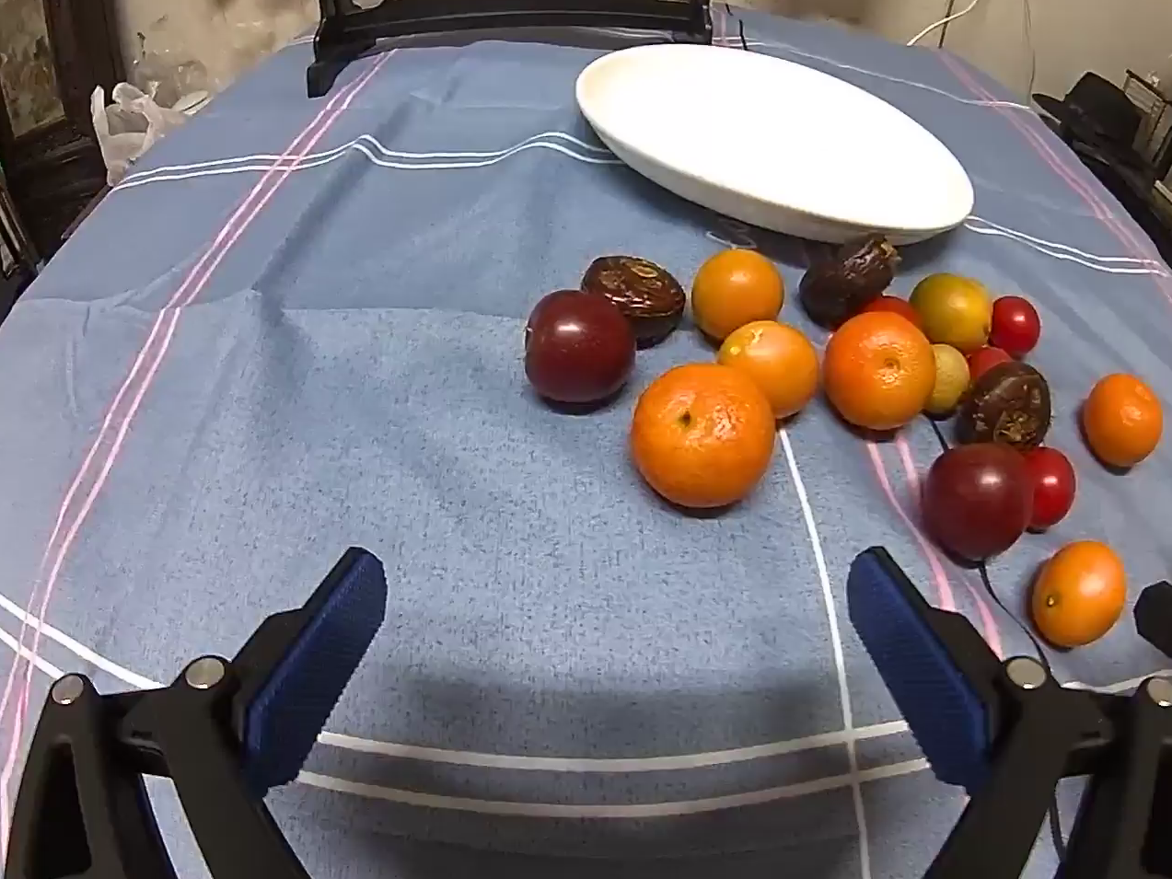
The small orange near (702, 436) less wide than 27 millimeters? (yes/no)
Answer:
No.
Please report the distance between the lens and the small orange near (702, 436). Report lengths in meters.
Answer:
I'd say 0.157 meters.
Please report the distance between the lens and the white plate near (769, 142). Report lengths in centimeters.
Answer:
34.0 centimeters.
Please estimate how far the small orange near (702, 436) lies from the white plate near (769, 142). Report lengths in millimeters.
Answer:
I'd say 268 millimeters.
